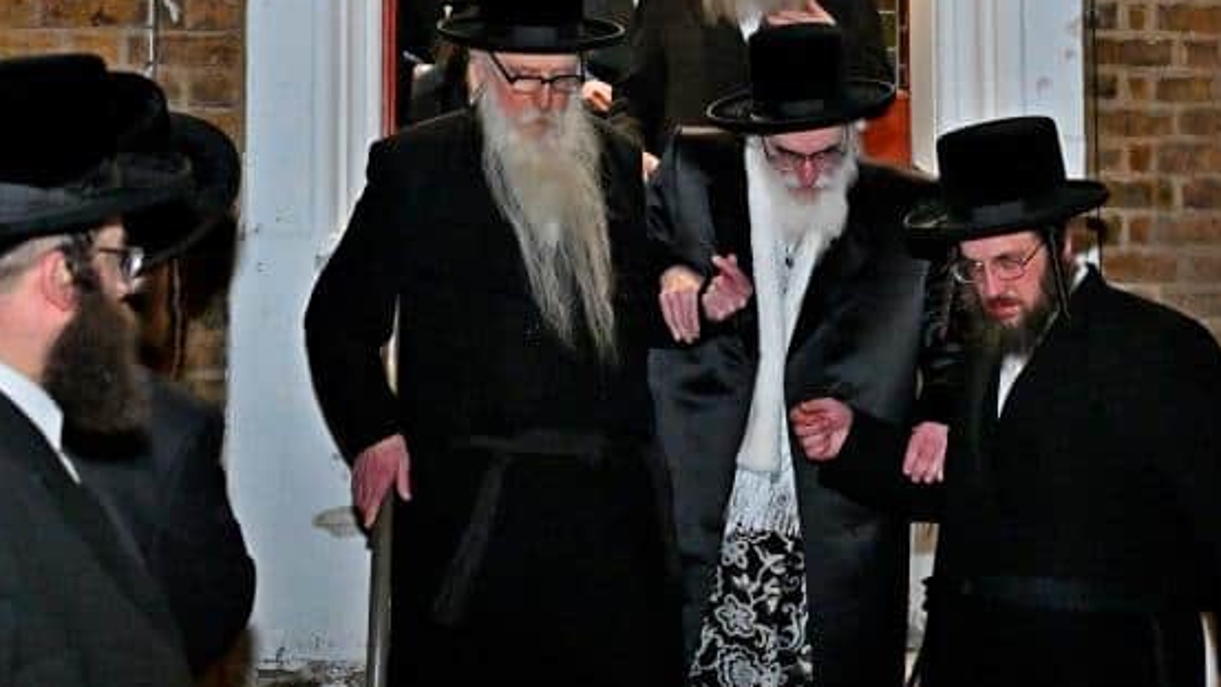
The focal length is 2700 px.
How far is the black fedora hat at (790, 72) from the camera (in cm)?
467.0
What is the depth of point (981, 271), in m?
4.228
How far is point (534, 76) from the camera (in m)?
4.598
